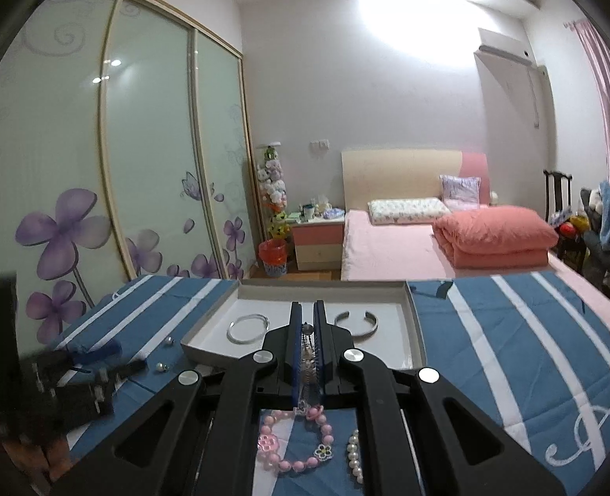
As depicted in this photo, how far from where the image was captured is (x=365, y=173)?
2.08 metres

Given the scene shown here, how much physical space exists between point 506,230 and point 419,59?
74.05 inches

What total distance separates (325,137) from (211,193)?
116.9 centimetres

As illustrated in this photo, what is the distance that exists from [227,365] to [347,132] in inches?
86.50

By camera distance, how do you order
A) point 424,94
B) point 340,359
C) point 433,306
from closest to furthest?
point 340,359 < point 433,306 < point 424,94

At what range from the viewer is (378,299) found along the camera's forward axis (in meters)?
0.41

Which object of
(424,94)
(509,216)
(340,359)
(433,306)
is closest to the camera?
(340,359)

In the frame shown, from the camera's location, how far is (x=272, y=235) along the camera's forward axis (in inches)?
90.56

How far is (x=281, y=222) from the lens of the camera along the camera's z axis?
2201mm

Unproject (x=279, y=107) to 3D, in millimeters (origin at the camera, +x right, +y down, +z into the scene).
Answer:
(-254, -1366, 2062)

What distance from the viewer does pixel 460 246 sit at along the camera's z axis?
3.294ft

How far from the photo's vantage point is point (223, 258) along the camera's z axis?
1742 mm

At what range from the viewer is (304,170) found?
88.04 inches

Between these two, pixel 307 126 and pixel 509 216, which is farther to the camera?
pixel 307 126

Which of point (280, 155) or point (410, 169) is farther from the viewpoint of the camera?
point (280, 155)

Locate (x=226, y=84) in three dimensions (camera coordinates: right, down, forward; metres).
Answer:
(-0.705, -1.460, 1.722)

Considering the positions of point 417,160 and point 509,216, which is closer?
point 509,216

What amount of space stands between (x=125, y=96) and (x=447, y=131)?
2.51 meters

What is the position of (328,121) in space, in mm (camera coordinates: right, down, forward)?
(213, -1180, 2034)

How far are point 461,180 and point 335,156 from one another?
121.1 cm

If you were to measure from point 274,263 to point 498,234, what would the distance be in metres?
1.71

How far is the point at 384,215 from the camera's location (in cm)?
175.7

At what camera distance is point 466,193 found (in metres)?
1.79
